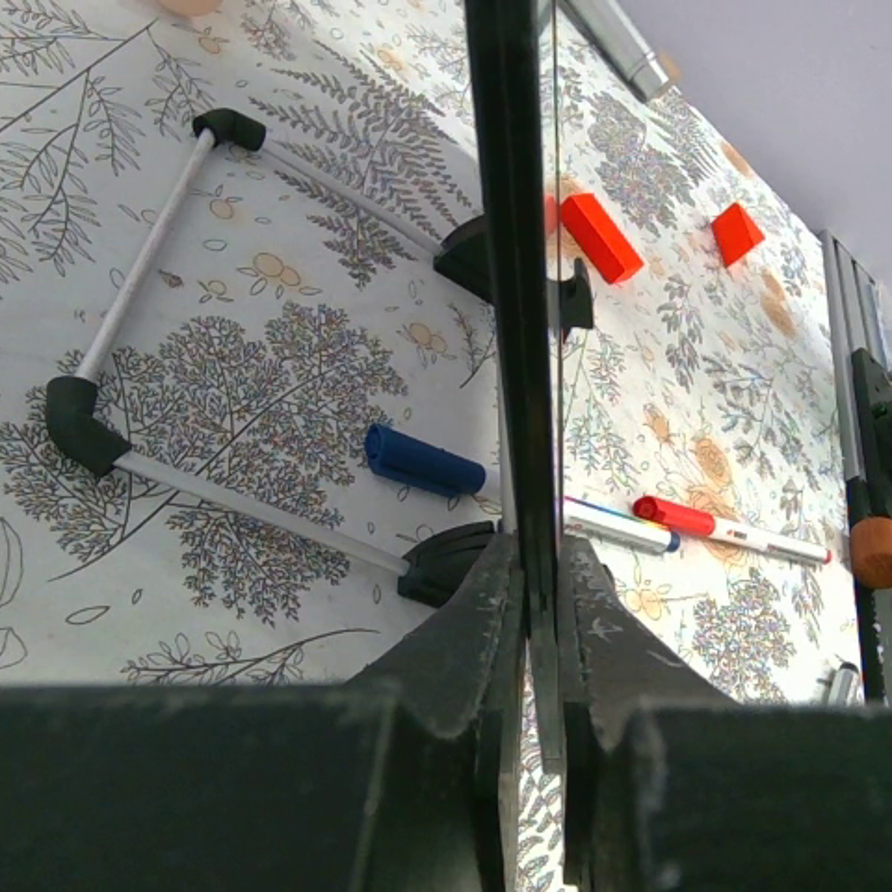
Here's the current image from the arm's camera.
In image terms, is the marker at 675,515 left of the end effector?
No.
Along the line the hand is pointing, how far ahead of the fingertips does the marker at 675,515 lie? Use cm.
Still 11.6 centimetres.
